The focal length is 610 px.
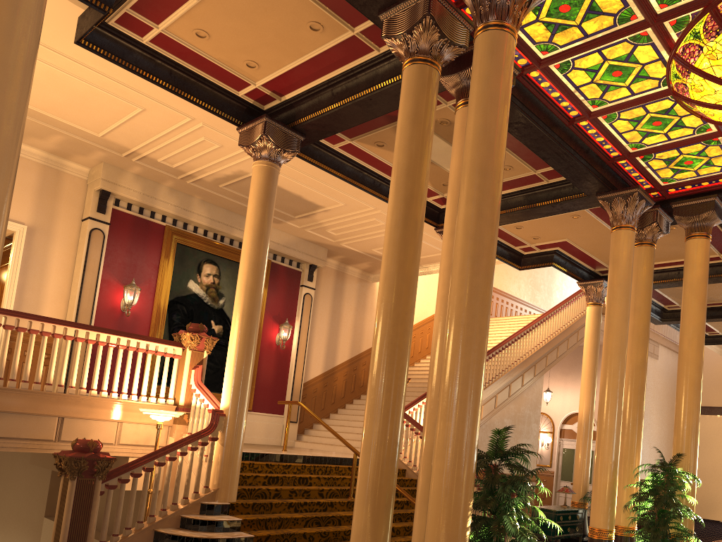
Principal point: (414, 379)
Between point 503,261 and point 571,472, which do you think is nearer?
point 503,261

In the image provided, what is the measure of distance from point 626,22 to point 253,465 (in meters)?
7.07

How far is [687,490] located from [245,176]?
896cm

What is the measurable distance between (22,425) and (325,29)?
18.5ft

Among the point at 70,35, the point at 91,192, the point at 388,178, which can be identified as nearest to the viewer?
the point at 70,35

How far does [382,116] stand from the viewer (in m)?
8.28

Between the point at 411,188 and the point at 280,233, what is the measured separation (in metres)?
8.92

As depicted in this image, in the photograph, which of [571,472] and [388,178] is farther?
[571,472]

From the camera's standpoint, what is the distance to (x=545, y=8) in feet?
19.5

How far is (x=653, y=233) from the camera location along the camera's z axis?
975 cm

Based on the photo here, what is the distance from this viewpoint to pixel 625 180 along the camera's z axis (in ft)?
30.6

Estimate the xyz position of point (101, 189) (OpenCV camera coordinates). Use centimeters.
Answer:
(-561, -344, 1106)

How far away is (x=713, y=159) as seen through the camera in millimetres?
8544

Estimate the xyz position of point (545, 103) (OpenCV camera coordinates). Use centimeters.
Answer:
(161, -337, 748)

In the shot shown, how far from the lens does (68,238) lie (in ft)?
36.3

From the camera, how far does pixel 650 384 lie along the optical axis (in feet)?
72.6

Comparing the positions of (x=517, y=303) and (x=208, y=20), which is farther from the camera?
(x=517, y=303)

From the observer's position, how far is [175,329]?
40.4ft

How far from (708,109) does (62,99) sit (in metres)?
8.64

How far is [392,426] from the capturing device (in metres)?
5.30

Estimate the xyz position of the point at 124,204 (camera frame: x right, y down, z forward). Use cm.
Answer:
(-543, -333, 1159)

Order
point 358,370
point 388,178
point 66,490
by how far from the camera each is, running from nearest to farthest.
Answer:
point 66,490 < point 388,178 < point 358,370

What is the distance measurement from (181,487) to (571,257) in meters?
9.24
